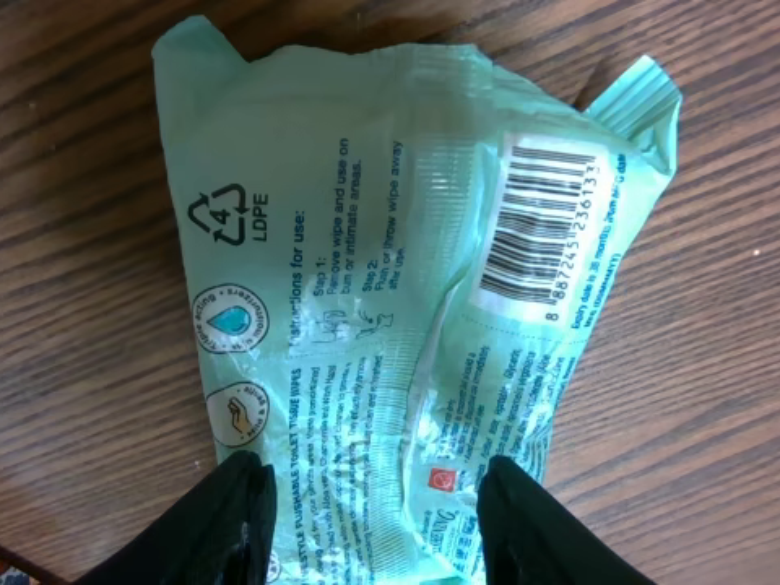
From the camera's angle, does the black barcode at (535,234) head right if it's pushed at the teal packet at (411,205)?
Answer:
no
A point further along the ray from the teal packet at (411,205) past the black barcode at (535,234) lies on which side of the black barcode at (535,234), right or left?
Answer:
right
